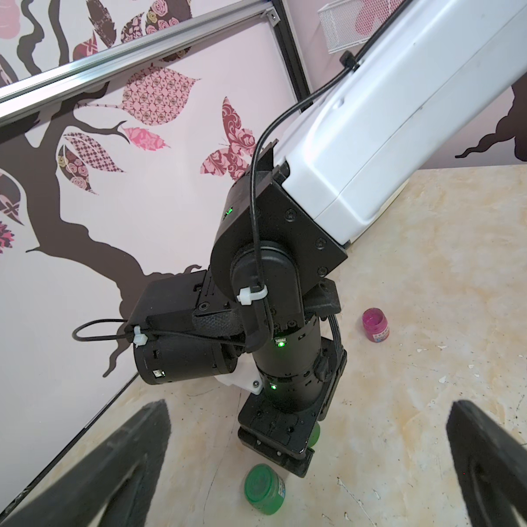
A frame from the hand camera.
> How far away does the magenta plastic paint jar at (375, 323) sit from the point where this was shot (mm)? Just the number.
410
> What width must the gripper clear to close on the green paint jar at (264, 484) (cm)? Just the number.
4.4
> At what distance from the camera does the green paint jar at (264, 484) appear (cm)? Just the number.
29.7
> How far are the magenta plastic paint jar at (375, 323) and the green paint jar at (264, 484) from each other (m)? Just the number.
0.221
